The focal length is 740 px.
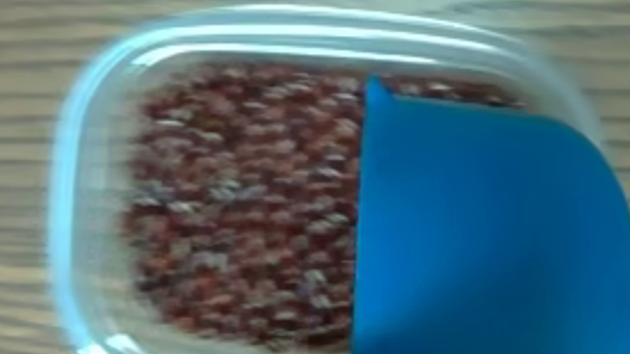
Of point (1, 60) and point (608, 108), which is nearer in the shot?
point (608, 108)

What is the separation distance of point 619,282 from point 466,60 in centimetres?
12.0

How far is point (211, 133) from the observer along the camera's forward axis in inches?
9.52

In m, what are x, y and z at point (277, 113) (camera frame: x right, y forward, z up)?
(-0.011, 0.238, 0.021)

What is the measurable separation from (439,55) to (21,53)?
0.563 ft

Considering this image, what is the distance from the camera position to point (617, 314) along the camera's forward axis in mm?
103

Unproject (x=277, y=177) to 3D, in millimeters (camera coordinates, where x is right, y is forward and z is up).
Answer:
(-11, 238, 0)

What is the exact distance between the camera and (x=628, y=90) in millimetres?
266

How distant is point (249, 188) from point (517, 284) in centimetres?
14.8

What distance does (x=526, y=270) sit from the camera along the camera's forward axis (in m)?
0.101

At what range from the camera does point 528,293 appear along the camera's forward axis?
0.100m

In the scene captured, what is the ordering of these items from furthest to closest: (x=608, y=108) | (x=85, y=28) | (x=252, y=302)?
(x=85, y=28) → (x=608, y=108) → (x=252, y=302)

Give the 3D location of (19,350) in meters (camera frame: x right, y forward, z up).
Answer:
(-0.116, 0.304, -0.068)

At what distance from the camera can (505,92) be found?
0.730 ft

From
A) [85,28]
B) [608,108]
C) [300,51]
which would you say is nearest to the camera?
[300,51]

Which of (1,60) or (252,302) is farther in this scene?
(1,60)

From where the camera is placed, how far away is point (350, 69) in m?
0.229

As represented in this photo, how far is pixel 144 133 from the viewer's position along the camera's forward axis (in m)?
0.245

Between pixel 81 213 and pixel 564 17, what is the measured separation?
0.595 feet

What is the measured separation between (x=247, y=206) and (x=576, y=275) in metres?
0.149

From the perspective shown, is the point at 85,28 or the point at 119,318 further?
the point at 85,28

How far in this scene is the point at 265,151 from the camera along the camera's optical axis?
0.239 meters

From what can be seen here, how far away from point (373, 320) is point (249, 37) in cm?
13.3
